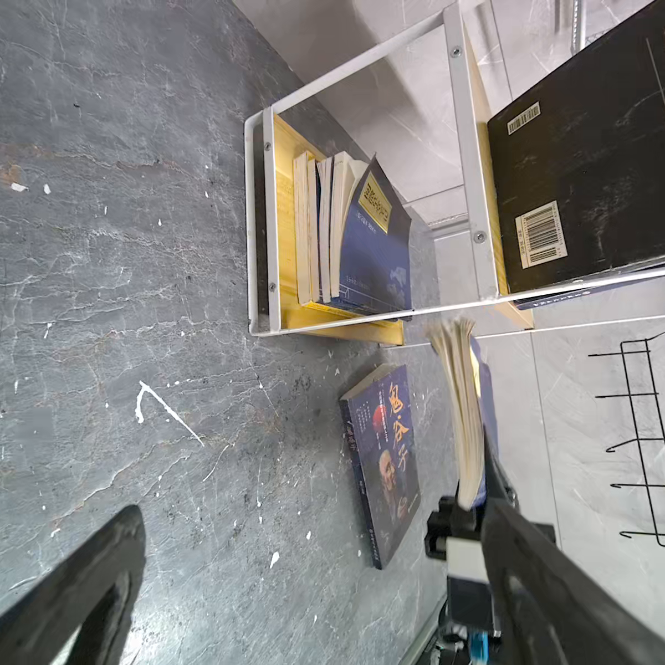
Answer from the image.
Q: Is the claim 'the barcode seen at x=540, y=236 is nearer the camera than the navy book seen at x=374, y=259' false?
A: No
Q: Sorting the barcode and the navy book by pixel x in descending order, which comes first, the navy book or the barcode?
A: The barcode
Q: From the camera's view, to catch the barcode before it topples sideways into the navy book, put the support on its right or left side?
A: Left
